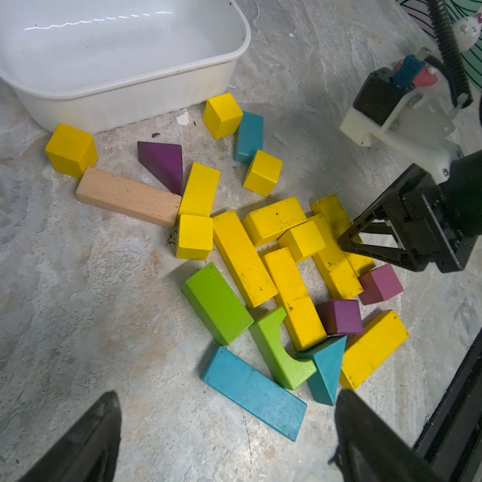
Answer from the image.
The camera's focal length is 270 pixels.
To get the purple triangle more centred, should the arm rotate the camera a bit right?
no
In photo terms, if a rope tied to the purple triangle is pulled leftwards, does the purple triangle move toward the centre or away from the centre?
away from the centre
